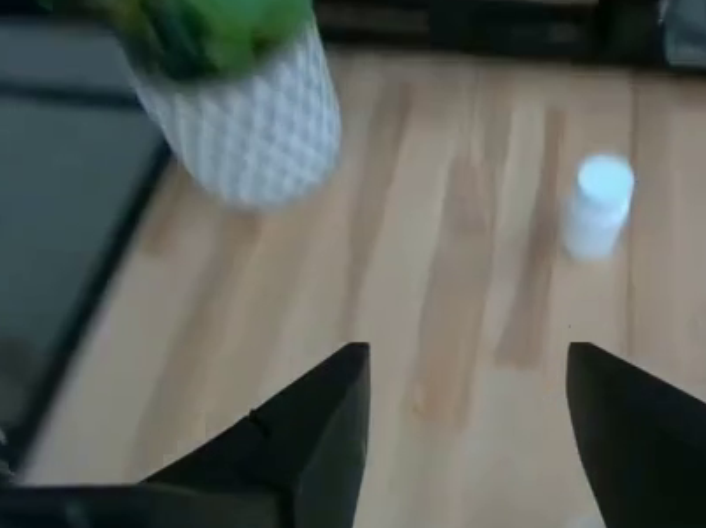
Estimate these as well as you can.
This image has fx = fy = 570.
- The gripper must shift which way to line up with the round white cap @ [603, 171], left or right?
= right
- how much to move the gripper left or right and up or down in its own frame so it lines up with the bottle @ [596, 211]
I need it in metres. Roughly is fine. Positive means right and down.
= (0.10, 0.03)
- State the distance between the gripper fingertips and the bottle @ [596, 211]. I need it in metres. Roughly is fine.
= 0.28
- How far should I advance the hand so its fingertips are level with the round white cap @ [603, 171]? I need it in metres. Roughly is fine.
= 0.27
